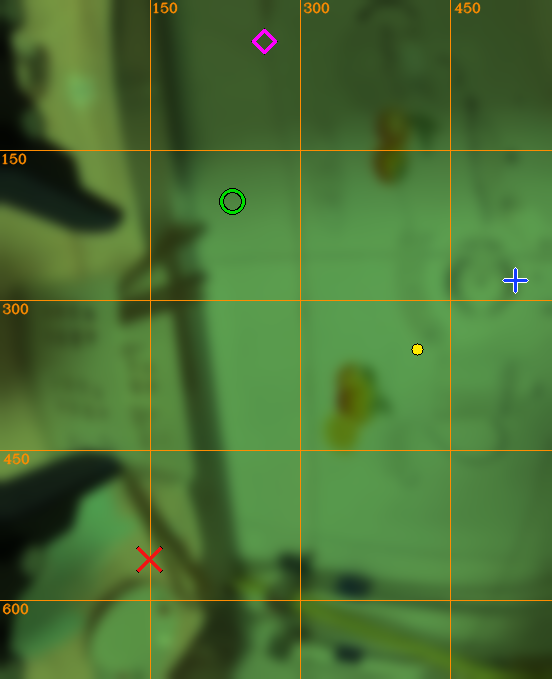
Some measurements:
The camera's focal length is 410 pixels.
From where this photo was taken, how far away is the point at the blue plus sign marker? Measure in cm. 30.3
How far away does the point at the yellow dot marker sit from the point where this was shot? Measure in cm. 35.4
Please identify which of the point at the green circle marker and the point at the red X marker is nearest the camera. point at the green circle marker
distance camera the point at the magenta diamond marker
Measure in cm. 31.2
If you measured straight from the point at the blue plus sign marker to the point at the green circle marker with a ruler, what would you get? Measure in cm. 26.7
